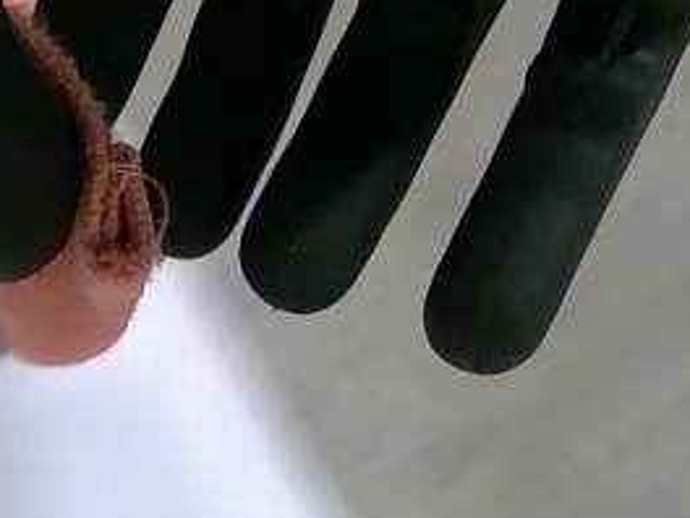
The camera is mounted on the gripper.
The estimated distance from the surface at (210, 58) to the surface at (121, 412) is 31.1 cm.
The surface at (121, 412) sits 42.2 cm from the camera.
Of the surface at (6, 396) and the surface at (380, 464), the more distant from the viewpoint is the surface at (380, 464).
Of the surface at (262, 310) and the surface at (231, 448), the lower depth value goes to the surface at (231, 448).
